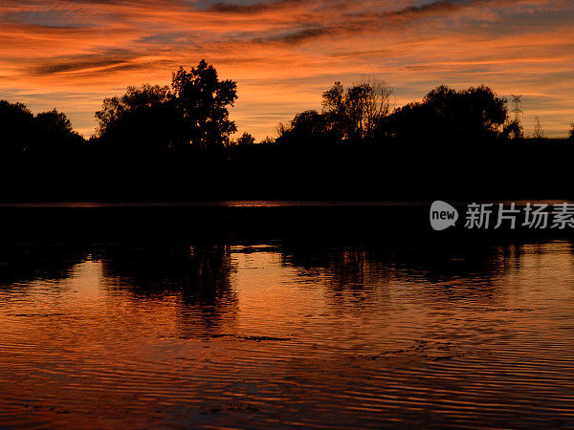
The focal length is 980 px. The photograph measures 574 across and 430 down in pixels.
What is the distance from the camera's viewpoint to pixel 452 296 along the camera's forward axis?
663 inches

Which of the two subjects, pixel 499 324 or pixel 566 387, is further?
pixel 499 324

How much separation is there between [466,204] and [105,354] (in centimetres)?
6395

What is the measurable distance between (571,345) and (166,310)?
638 cm

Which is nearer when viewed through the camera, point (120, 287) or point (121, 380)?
point (121, 380)

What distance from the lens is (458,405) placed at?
8679 millimetres

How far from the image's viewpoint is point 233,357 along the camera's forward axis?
36.3 ft

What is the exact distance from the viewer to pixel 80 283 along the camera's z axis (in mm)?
19391

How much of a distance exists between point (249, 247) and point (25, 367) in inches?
758

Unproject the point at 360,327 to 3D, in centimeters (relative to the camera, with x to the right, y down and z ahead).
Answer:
(99, 153, 1332)

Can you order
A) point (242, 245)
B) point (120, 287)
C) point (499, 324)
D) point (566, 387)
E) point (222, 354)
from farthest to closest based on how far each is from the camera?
1. point (242, 245)
2. point (120, 287)
3. point (499, 324)
4. point (222, 354)
5. point (566, 387)

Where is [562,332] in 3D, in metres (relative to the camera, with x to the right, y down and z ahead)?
(3.55, 1.51, 12.70)

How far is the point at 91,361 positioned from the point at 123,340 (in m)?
1.42

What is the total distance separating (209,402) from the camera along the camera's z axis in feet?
29.0

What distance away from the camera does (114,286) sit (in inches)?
741

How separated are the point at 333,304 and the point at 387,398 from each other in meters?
6.86

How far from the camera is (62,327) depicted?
1346cm

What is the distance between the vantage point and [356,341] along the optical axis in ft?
39.8

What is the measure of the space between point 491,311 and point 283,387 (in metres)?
6.20

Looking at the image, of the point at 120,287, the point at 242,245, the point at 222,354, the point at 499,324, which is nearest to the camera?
the point at 222,354

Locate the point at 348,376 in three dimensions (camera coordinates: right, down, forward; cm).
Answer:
(62, 164, 994)

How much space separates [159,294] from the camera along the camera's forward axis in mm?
17411

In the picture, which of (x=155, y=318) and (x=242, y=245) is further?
(x=242, y=245)
